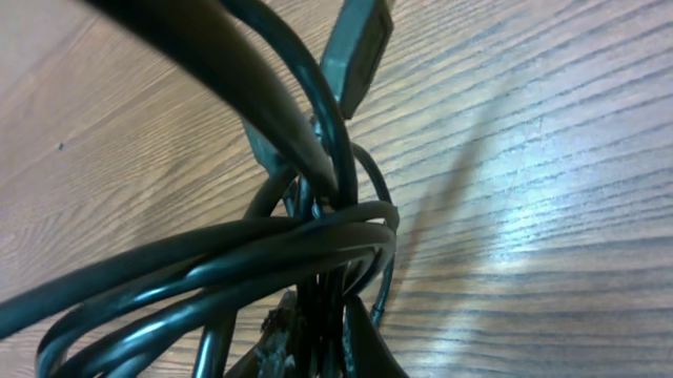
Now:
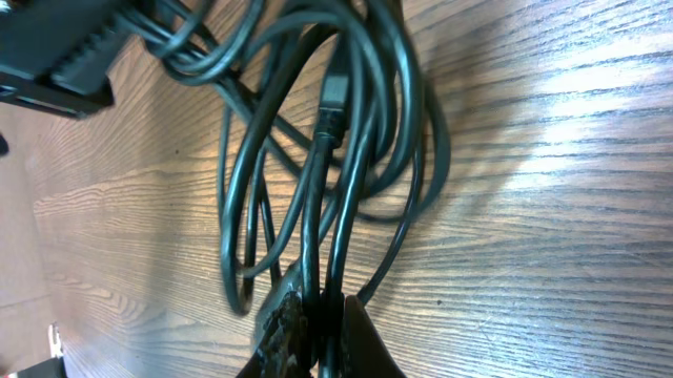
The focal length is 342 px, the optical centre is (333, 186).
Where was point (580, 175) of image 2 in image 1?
[463, 355]
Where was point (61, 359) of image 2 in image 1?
out of view
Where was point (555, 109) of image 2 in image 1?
[441, 303]
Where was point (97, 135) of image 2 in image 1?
[31, 272]
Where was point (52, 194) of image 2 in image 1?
out of view
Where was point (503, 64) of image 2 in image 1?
[404, 265]
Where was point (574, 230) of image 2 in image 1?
out of view
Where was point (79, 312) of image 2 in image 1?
out of view
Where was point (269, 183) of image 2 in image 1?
hidden
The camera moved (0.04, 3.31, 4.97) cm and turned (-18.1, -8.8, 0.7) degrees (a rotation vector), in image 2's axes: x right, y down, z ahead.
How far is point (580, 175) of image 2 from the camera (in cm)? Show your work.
Match in image 1: (463, 355)
Lens distortion: small
With the camera's turn undone = (463, 355) rotated by (18.1, 8.8, -0.7) degrees = (512, 240)
Disparity in x = 512 - 580 = -68 px
Pixels from centre = 512 - 333 = 179 px
Depth = (focal length * move right - pixels from centre * move ahead) / disparity = (342 * 0.04 - 179 * 4.97) / (-68) = (13.68 - 889.63) / (-68) = -875.95 / (-68) = 12.9 cm
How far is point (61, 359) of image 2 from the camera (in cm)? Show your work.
Match in image 1: out of view, so can't triangulate
Depth ≈ 80.6 cm
